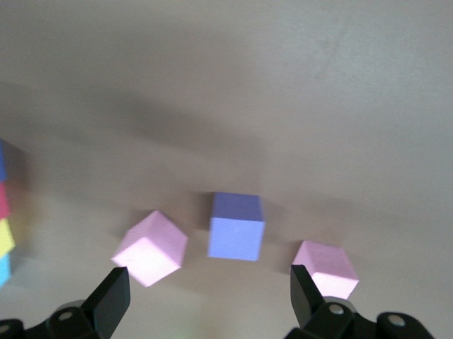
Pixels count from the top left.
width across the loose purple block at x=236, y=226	6.4 centimetres
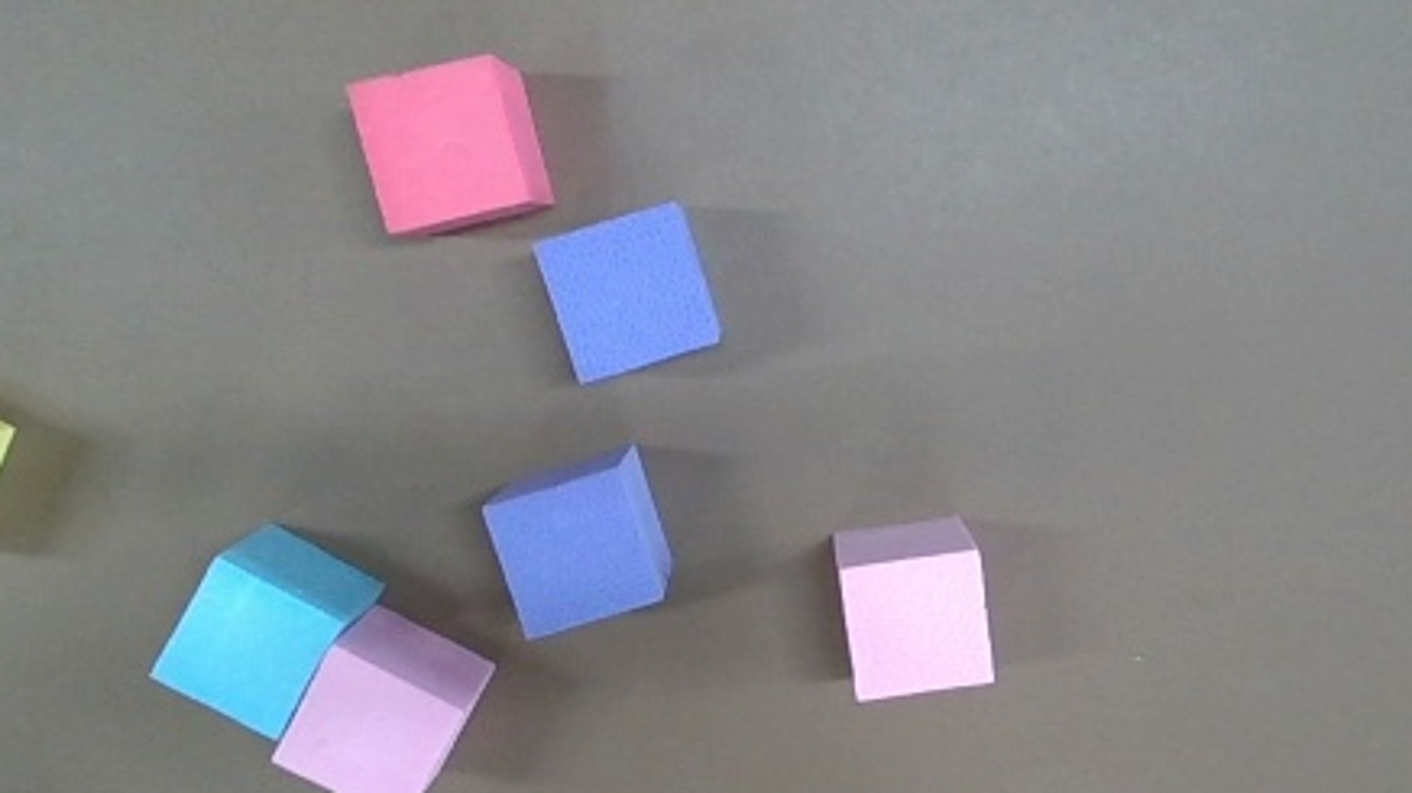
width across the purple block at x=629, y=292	6.3 centimetres
